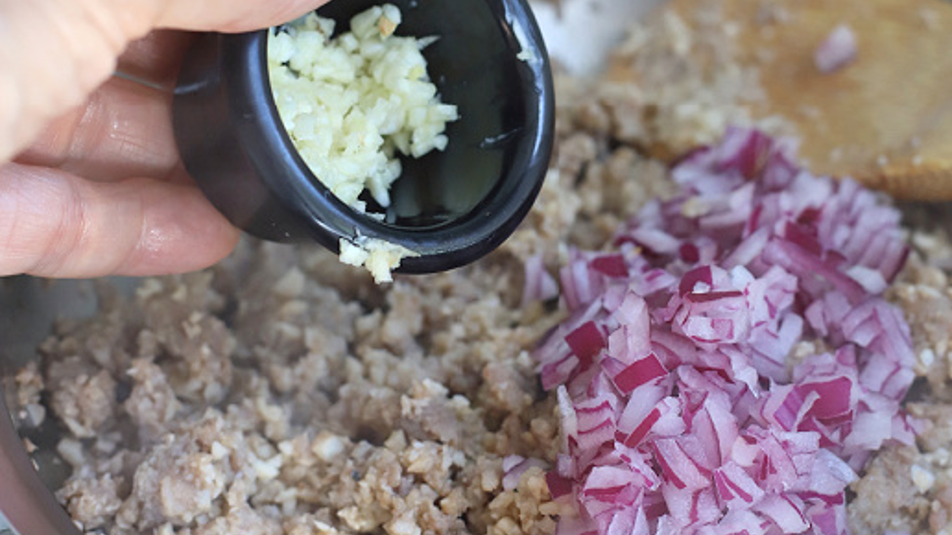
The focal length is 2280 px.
Operator: What's the minimum gripper opening that fits around the minced garlic? Tell me briefly.
Robot: About 2.6 cm.
Operator: how far apart the minced garlic at pixel (358, 109) and the black measuring cup at pixel (462, 78)
Tell me briefly.
Robot: Around 1.9 cm.
Operator: In the real world, how long is the minced garlic? Answer in a sentence.
Robot: I'd say 4.4 cm.
Operator: Give me the depth of the minced garlic. Tell me briefly.
Robot: Close to 38.5 cm.
